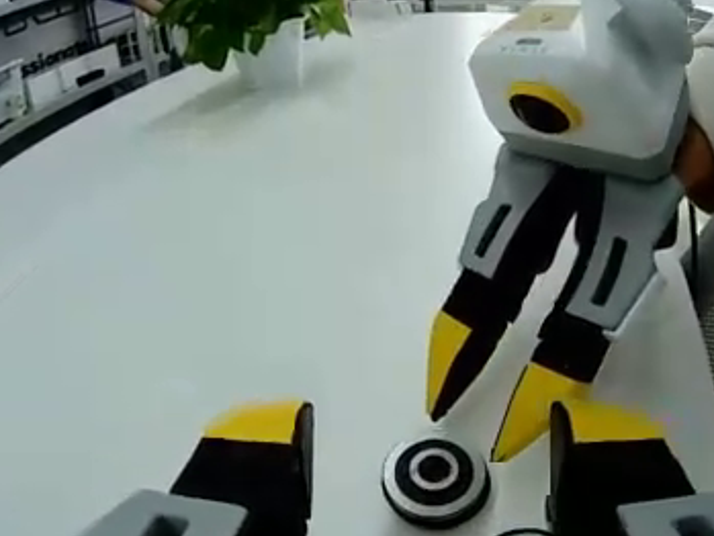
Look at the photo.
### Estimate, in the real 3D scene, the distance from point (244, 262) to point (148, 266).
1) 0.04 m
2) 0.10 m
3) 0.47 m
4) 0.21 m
2

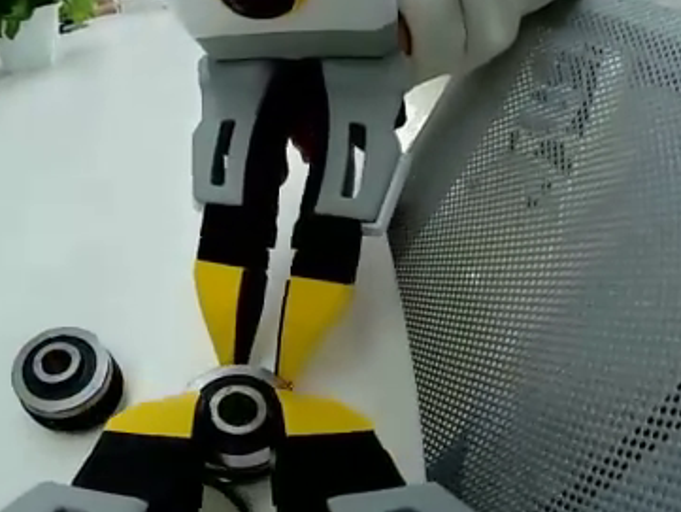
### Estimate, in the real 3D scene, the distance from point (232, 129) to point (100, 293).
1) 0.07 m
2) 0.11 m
2

